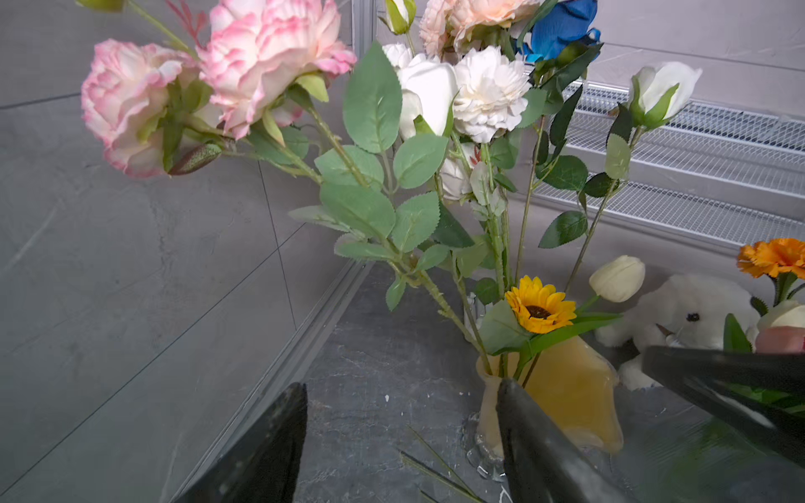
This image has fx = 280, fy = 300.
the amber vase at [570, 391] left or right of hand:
right
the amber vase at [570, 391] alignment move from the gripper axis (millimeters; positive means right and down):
[191, 198]
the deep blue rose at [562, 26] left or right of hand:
right
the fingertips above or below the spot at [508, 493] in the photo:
above
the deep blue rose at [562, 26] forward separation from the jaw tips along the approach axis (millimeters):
237
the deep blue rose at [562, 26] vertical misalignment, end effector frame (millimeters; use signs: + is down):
-134
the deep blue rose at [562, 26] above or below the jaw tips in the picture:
above
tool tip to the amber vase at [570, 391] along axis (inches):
5.9
